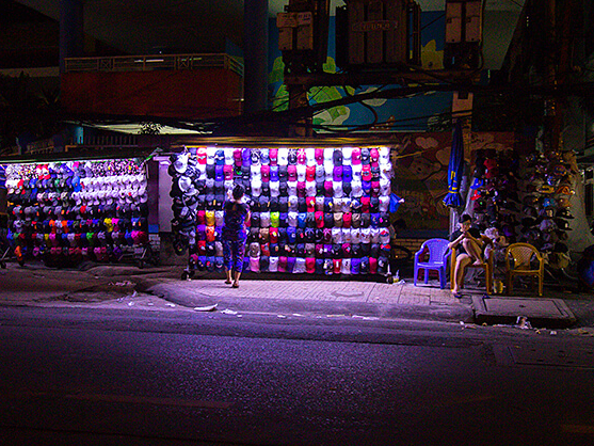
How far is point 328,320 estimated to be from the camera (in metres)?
9.85

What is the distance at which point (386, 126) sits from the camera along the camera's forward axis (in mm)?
19222

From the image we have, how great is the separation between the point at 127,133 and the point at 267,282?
12305mm

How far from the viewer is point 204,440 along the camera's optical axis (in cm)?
461

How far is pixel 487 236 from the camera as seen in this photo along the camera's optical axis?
12349 mm

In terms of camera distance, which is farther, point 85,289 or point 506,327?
point 85,289

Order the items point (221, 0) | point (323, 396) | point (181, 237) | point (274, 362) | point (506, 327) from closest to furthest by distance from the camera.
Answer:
point (323, 396) < point (274, 362) < point (506, 327) < point (181, 237) < point (221, 0)

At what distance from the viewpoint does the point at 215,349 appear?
24.8ft

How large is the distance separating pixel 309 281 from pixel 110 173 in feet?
18.1

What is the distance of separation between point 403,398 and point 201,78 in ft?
49.7

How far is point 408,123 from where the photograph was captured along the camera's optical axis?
67.4 feet

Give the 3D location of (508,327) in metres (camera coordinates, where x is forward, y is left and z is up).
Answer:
(9.44, -2.95, -1.45)

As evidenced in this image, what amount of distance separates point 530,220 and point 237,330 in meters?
6.38

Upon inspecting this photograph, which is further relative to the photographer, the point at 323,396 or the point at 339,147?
the point at 339,147

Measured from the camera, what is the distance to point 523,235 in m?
12.6

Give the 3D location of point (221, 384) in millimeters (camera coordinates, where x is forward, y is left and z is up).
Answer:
(6048, 676, -1439)

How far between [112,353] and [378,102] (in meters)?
14.7

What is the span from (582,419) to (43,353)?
526 centimetres

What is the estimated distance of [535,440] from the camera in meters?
4.66

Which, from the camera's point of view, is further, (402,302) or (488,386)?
(402,302)

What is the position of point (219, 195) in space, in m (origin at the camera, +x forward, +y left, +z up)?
(13.50, 1.57, 0.55)

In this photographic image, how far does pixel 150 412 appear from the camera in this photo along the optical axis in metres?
5.20

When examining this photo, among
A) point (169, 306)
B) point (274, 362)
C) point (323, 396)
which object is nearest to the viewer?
point (323, 396)
